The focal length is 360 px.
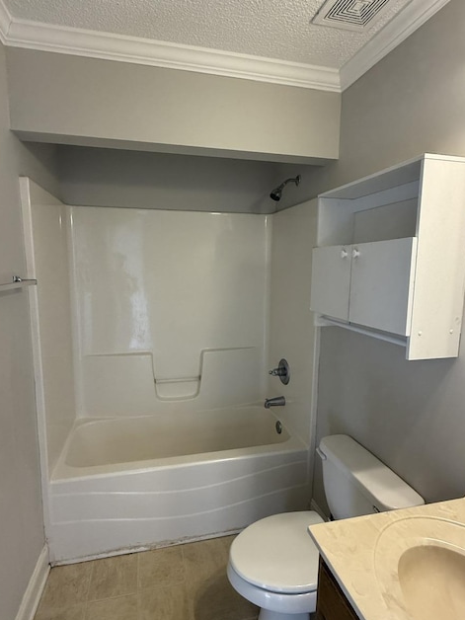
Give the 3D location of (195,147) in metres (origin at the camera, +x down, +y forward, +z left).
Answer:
(-0.75, 1.64, 0.17)

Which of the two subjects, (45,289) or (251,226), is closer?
(45,289)

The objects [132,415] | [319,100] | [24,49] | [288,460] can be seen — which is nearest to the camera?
[24,49]

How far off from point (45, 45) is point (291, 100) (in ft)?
3.54

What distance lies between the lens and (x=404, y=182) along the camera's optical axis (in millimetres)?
1386

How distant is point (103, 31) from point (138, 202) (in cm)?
119

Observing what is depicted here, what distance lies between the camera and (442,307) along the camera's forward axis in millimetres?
1144

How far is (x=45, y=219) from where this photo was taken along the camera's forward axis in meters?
1.91

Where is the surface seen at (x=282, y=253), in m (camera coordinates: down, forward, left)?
(-0.40, 2.52, -0.35)

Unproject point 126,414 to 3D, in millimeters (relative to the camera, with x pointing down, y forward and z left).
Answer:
(780, 2666, 797)

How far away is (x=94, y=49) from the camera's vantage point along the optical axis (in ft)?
4.78

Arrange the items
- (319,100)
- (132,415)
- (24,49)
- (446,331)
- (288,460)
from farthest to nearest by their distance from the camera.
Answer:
(132,415) → (288,460) → (319,100) → (24,49) → (446,331)

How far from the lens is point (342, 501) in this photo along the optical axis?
1.57 meters

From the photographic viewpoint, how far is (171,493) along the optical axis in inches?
77.0

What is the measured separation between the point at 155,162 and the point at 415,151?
1.75 meters

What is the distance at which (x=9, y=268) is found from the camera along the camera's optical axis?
56.9 inches

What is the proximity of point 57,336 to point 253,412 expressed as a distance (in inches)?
60.9

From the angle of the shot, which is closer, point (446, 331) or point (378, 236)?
point (446, 331)

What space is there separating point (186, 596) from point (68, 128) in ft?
7.17

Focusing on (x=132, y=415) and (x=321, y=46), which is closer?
(x=321, y=46)

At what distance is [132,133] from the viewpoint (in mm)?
1548

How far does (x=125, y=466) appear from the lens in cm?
192

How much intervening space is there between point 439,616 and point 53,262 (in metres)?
2.20
